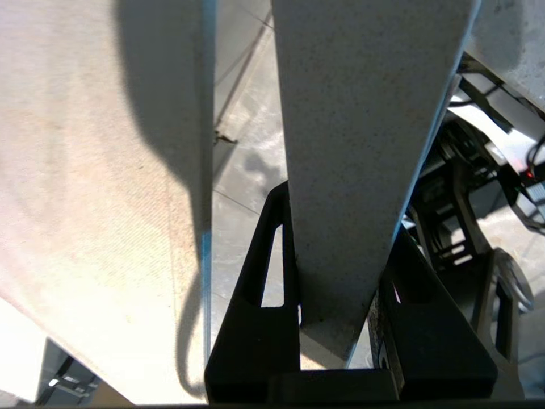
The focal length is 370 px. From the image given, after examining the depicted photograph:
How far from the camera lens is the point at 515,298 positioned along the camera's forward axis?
1.915 feet

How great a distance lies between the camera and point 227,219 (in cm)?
140.2

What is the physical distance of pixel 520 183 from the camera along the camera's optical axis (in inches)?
29.55

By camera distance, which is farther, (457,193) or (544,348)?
(544,348)

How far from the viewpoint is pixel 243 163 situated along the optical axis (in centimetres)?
120.6

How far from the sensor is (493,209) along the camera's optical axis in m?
0.958

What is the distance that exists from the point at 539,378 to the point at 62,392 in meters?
1.706

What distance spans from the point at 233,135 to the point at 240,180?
0.174 metres

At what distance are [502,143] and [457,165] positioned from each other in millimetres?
107

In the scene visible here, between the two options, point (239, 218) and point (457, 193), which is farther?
point (239, 218)

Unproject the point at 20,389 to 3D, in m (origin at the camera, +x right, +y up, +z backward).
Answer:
(-0.337, -0.247, -0.508)

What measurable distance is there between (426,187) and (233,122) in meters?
0.584

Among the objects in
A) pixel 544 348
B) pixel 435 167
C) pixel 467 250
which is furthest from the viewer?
pixel 544 348

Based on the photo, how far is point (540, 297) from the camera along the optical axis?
120.1 cm

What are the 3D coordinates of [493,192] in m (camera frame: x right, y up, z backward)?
(0.573, 0.031, -0.923)

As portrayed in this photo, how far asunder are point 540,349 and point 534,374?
16.6 cm

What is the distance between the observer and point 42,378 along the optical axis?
19.07 inches

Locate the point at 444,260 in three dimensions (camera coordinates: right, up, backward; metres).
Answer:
(0.348, -0.113, -0.726)

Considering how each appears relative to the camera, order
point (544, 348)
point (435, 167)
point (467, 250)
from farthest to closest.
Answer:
point (544, 348) → point (435, 167) → point (467, 250)

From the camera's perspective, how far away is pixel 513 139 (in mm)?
709

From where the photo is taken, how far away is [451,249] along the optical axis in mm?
730

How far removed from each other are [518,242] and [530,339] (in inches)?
20.36
